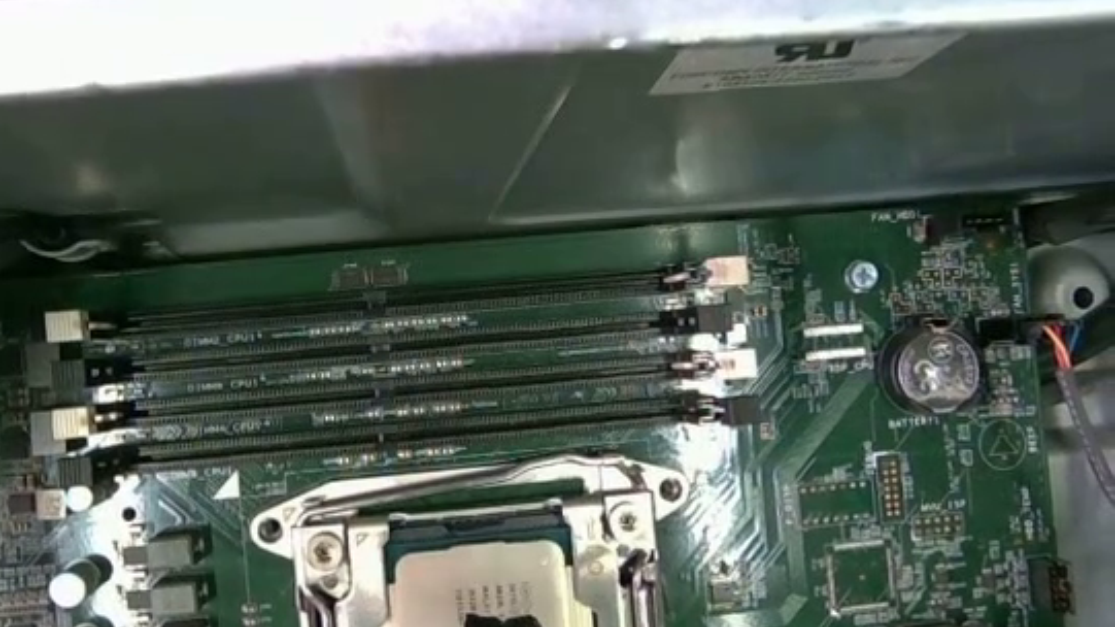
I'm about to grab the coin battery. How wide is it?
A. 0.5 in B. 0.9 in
B
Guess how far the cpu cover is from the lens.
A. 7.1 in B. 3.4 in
A
